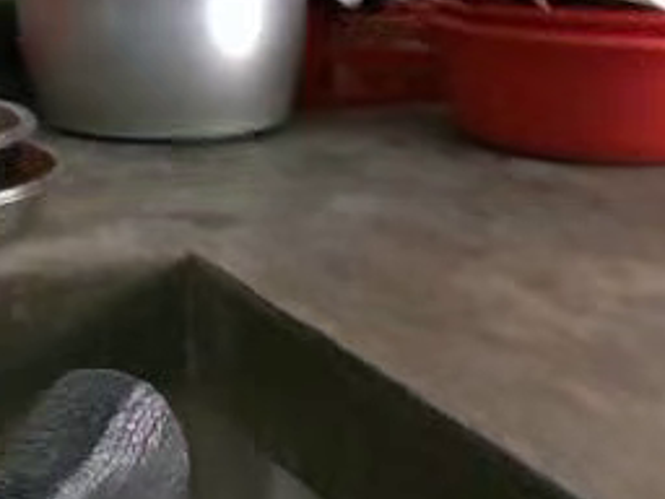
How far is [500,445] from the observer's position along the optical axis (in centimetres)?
33.4

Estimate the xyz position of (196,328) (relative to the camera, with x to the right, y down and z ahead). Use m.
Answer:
(-0.065, 0.039, 0.515)

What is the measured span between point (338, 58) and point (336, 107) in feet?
0.148

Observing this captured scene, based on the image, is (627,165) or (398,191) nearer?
(398,191)

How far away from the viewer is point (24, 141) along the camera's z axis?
52.9cm

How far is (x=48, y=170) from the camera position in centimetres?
53.5

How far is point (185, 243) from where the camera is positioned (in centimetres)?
52.7

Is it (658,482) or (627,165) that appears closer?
(658,482)

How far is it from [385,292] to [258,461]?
10.3 cm

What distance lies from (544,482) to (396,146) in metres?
0.479

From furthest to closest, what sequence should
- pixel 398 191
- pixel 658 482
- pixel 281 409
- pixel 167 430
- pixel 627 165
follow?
pixel 627 165, pixel 398 191, pixel 281 409, pixel 658 482, pixel 167 430

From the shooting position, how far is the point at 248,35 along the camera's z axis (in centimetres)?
73.1

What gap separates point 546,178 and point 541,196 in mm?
60

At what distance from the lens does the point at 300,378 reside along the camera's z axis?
434 millimetres

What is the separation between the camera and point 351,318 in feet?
1.428

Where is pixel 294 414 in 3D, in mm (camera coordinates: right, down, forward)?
(-15, 70, 444)

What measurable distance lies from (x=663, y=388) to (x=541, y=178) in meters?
0.337

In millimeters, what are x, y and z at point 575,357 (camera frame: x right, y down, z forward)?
(95, 42, 403)

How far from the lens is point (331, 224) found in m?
0.566

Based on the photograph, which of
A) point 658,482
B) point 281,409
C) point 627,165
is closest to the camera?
point 658,482

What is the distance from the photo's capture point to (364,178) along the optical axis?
2.219ft

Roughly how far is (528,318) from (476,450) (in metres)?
0.114
